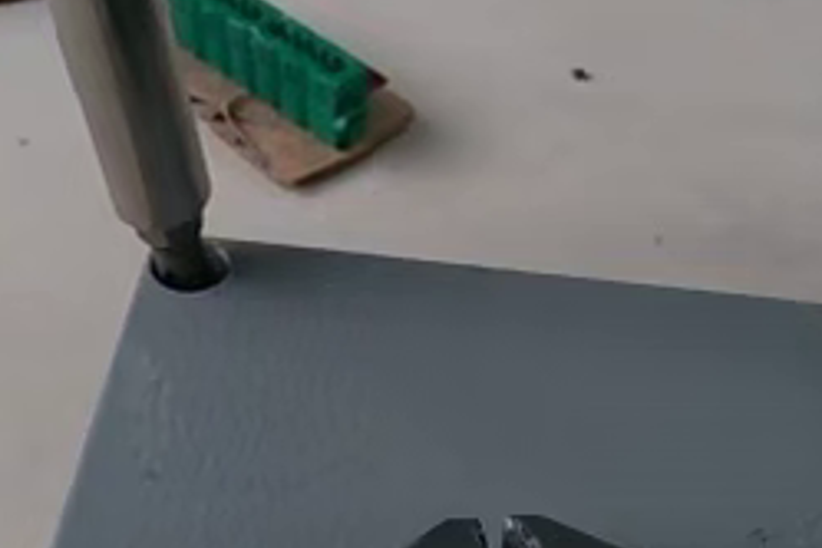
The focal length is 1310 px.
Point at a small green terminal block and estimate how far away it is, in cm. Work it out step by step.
Location: (318, 84)
Endpoints: (239, 83), (284, 14)
Size in the image = sqrt((284 - 239)^2 + (83 - 14)^2) = 82 px
Real size ≈ 1.4 cm
Depth = focal length * real size / size in the image = 1310 * 1.4 / 82 = 22.4 cm
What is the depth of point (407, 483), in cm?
11.2
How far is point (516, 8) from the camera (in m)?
0.260
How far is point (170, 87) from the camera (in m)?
0.110
